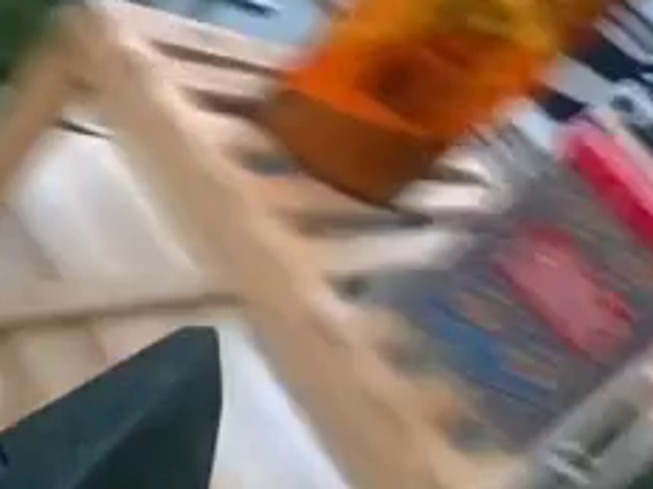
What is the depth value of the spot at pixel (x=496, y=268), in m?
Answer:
0.269 metres
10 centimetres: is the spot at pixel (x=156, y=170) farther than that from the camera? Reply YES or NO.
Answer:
YES
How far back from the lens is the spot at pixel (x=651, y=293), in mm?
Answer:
251 millimetres
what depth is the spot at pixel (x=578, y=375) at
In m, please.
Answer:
0.263 metres
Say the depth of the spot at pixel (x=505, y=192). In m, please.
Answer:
0.266 metres
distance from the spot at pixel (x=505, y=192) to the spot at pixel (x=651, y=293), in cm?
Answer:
5.0 centimetres
